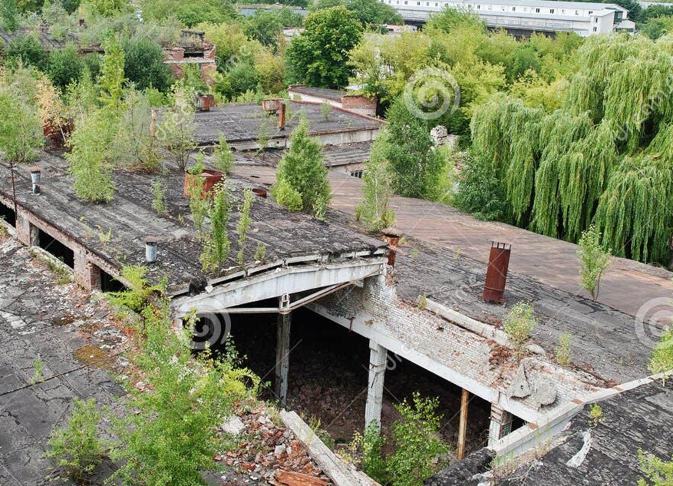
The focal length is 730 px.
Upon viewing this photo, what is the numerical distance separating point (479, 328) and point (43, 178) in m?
9.78

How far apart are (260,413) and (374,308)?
14.6ft

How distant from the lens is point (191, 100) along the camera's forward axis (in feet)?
61.4

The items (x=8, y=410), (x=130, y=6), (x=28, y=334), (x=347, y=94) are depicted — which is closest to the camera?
(x=8, y=410)

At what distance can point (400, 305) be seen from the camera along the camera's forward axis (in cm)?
1309

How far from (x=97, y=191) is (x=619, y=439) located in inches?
406

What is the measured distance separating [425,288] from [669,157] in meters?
7.98

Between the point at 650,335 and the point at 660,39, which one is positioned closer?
the point at 650,335

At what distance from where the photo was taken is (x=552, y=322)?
1249cm

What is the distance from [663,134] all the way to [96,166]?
13.3 meters

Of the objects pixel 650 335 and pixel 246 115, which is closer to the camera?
pixel 650 335

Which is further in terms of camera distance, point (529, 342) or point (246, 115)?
point (246, 115)

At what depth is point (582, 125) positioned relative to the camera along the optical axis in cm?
1908

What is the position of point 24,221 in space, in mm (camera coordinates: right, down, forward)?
(-6029, -419, 13904)

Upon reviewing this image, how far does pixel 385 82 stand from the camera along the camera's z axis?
36622 mm

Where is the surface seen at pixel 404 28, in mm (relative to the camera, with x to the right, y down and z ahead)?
(4403, -14065, 47358)

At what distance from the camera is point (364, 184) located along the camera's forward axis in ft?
51.9

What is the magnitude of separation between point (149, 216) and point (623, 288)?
9.32 meters

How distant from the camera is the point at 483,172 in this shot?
68.0ft

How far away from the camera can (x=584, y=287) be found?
46.1 ft

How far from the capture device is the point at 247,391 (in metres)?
9.32

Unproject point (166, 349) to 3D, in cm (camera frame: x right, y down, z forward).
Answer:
(-169, 105, 718)

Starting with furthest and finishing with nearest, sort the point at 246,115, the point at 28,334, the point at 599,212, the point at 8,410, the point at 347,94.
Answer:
the point at 347,94 → the point at 246,115 → the point at 599,212 → the point at 28,334 → the point at 8,410
